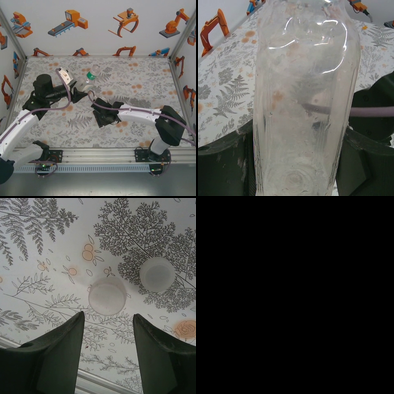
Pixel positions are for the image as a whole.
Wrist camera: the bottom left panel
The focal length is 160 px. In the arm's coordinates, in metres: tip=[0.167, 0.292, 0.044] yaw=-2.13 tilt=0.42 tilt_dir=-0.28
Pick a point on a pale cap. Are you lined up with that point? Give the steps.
Pale cap: at (107, 296)
Spot straight below the gripper: (111, 304)
Gap right in the picture ≈ -0.004 m
Gap up in the picture ≈ 0.007 m
Picture right, in the arm's axes = (cos(yaw), sin(yaw)) = (cos(-2.13), sin(-2.13)) = (-0.531, -0.848)
Picture up, in the arm's axes = (-sin(yaw), cos(yaw)) = (0.848, -0.531)
Move = gap right × picture right + gap up × picture up = -0.004 × (-0.531, -0.848) + 0.007 × (0.848, -0.531) = (0.008, 0.000) m
New position = tip + move = (0.167, 0.292) + (0.008, 0.000) = (0.175, 0.292) m
Distance to move = √(0.008² + 0.000²) = 0.008 m
Lined up (within 0.02 m)? 0.008 < 0.02, so yes
